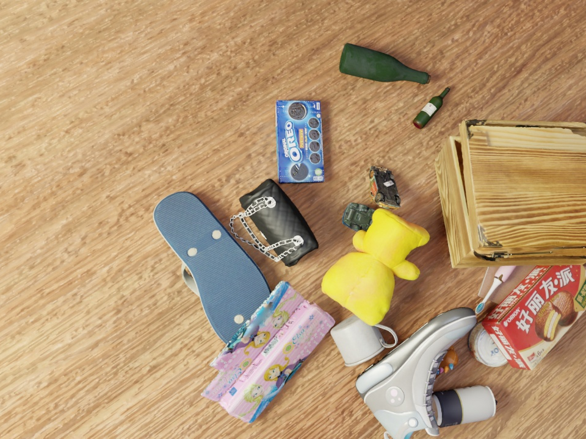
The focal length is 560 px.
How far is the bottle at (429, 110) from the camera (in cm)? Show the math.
Opposite edges: (448, 87), (415, 126)
Real size parallel to the image plane ≈ 10.1 cm
Size in the image = √((448 − 415)² + (126 − 87)²) = 51 px
Distance = focal length × real size / size in the image = 560 × 10.1 / 51 = 110.9 cm
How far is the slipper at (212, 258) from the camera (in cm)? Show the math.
Opposite edges: (175, 192), (246, 320)
Real size parallel to the image plane ≈ 25.1 cm
Size in the image = √((246 − 175)² + (320 − 192)²) = 146 px
Distance = focal length × real size / size in the image = 560 × 25.1 / 146 = 96.3 cm
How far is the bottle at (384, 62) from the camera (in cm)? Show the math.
Opposite edges: (340, 57), (429, 79)
Real size parallel to the image plane ≈ 17.1 cm
Size in the image = √((429 − 340)² + (79 − 57)²) = 92 px
Distance = focal length × real size / size in the image = 560 × 17.1 / 92 = 104.1 cm
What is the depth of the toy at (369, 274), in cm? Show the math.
Opposite edges: (412, 223), (347, 309)
Real size parallel to the image plane ≈ 18.6 cm
Size in the image = √((412 − 347)² + (309 − 223)²) = 108 px
Distance = focal length × real size / size in the image = 560 × 18.6 / 108 = 96.4 cm
